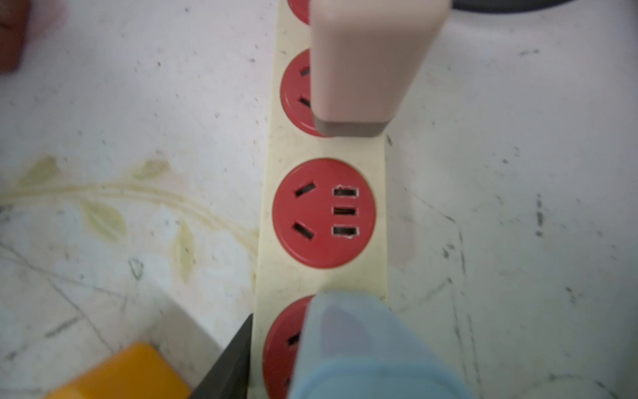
The camera is separated from the spot at pixel (x=458, y=114) by 11.9 cm.
The spot at pixel (x=372, y=334) appears at a camera distance of 4.8 cm.
The distance separating the spot at pixel (x=107, y=277) and the spot at pixel (x=172, y=345) is roughly 4.4 cm.
The spot at pixel (x=573, y=363) and the spot at pixel (x=372, y=334) are 11.9 cm apart.
Along the camera's viewing axis, the spot at pixel (x=107, y=277) is 10.5 cm out.
The spot at pixel (x=446, y=133) sits 11.7 cm from the camera.
The spot at pixel (x=573, y=363) is at a depth of 9.8 cm.
